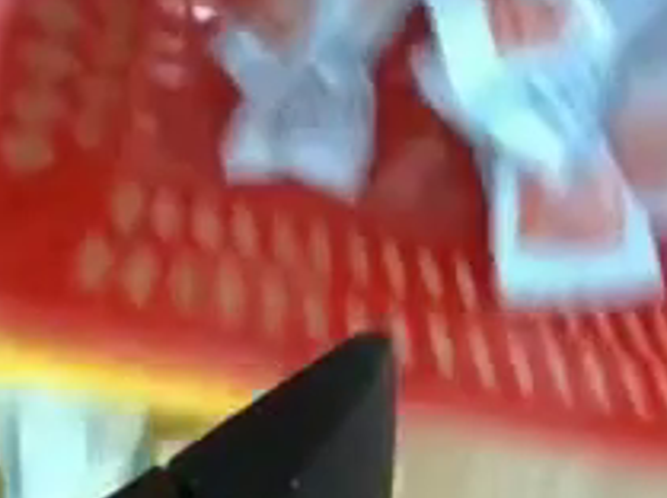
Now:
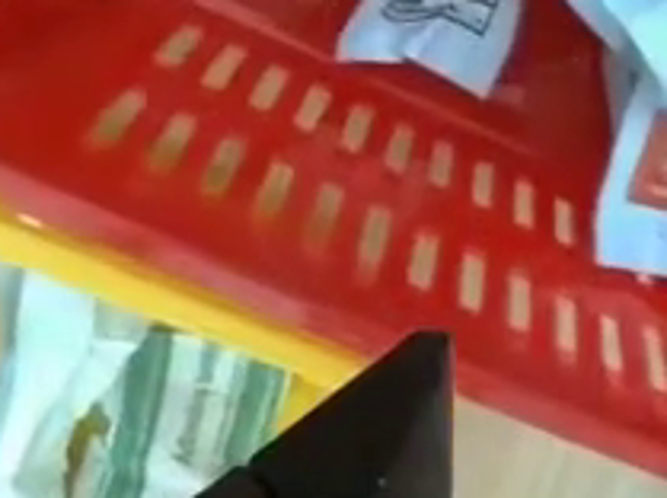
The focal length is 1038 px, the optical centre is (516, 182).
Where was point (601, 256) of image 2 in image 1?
[504, 304]
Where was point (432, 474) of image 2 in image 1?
on the gripper
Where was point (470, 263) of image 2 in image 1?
[400, 328]
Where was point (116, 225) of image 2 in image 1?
[116, 337]
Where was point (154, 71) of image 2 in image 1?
[112, 218]
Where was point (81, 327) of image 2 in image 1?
[75, 455]
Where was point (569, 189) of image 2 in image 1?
[464, 256]
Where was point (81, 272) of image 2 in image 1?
[94, 381]
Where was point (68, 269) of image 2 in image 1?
[83, 381]
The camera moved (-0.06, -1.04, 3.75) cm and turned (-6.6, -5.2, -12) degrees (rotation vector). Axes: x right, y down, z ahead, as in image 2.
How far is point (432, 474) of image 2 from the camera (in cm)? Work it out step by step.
Same point in image 1: it moves with the camera, so can't triangulate
Depth: about 9.1 cm
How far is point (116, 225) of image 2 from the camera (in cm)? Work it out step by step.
Same point in image 1: (116, 337)
Lens distortion: small
With the camera's turn undone = (116, 337) rotated by (6.6, 5.2, 12) degrees = (212, 141)
Parallax in x = 212 - 116 = 96 px
Pixels from centre = 212 - 516 = -304 px
Depth = (focal length * move right - pixels from centre * move ahead) / parallax = (1038 * (-0.06) - (-304) * 3.75) / 96 = (-62.28 - (-1140)) / 96 = 1077.72 / 96 = 11.2 cm
